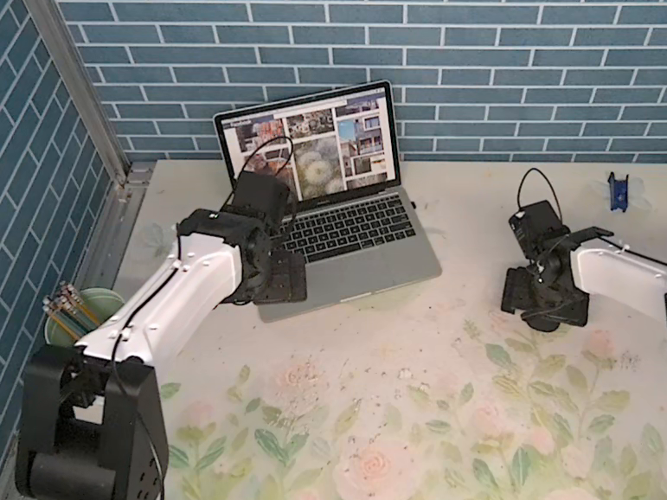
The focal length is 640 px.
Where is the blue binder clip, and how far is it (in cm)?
(619, 189), 117.4 cm
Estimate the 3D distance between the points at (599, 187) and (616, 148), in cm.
9.6
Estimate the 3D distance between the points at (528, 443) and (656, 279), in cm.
37.7
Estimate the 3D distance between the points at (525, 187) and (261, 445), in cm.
51.4
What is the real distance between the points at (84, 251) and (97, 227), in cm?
5.9
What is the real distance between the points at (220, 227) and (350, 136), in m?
0.498
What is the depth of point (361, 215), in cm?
114.6
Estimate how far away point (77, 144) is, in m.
1.134
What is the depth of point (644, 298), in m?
0.640
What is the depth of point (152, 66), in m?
1.087
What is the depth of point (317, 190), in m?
1.145
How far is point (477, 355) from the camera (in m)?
0.980
